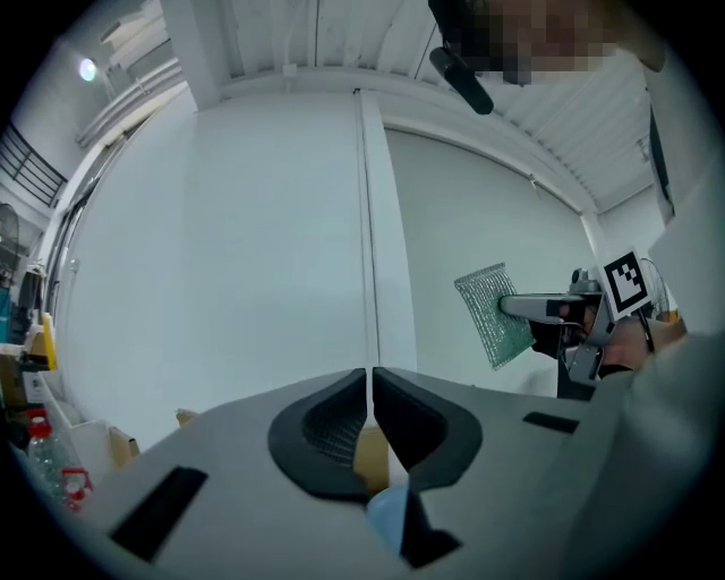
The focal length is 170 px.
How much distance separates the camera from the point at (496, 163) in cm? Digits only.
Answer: 114.6
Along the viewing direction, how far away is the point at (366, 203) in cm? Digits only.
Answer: 56.1
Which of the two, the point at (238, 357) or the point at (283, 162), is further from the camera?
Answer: point at (283, 162)
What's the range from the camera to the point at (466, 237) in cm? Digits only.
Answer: 85.3
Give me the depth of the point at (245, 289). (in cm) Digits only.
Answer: 43.6
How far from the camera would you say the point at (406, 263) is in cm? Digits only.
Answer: 48.8
